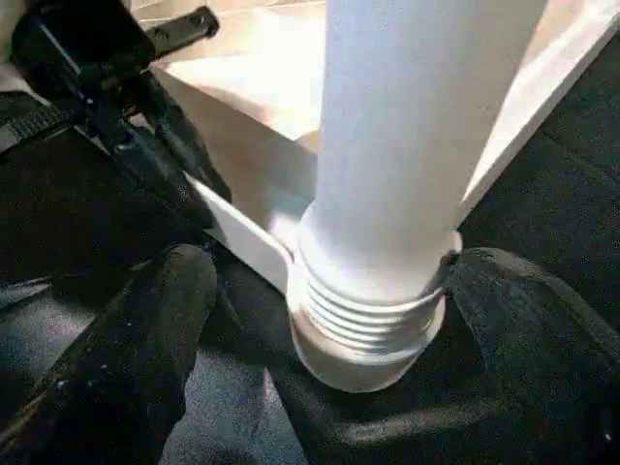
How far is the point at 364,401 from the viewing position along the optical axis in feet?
0.552

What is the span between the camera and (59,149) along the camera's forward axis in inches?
10.42

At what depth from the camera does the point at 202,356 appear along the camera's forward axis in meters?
0.177

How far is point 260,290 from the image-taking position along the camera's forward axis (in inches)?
7.97

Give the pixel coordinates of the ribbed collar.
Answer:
(367, 320)

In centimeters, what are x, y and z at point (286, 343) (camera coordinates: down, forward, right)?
(5.2, 18.4, -1.2)

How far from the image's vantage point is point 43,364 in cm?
16.8

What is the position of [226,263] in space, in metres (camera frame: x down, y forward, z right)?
(0.015, 0.212, -0.047)

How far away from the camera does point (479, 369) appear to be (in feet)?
0.587

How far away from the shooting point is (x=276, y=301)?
7.82 inches

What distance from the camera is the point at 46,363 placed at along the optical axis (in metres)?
0.168
